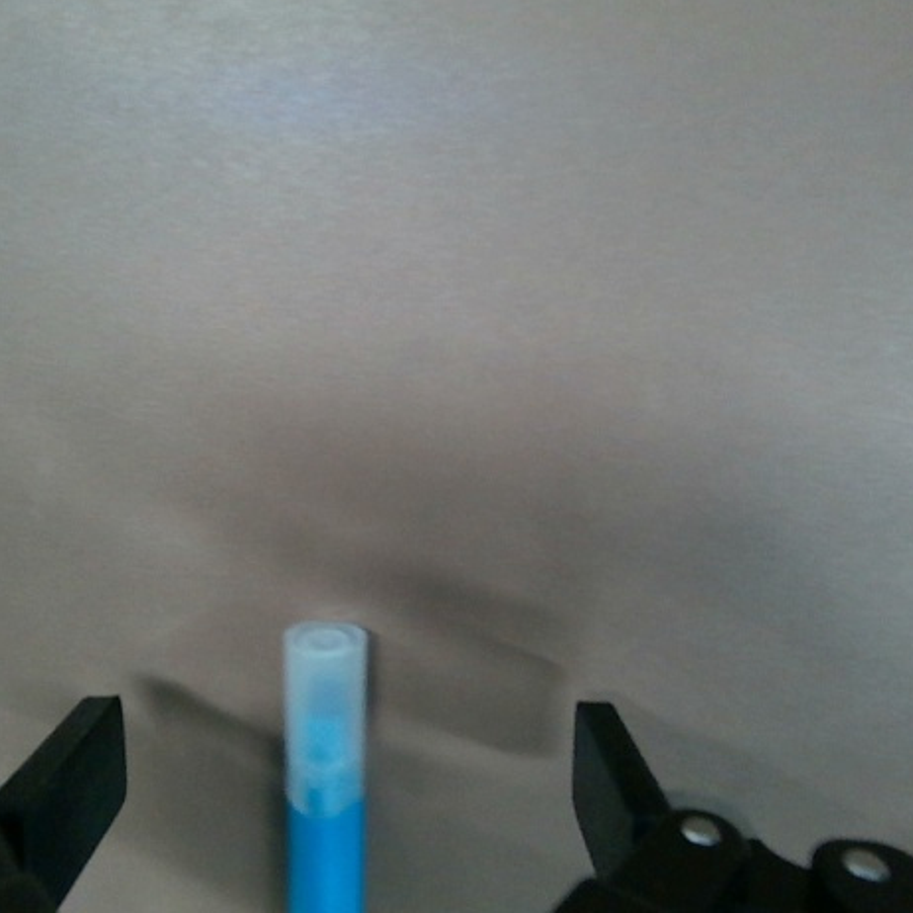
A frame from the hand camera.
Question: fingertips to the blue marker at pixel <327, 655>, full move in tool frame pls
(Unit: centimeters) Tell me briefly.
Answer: 0.5 centimetres left, 2.0 centimetres up and 1.3 centimetres back, gripper frame.

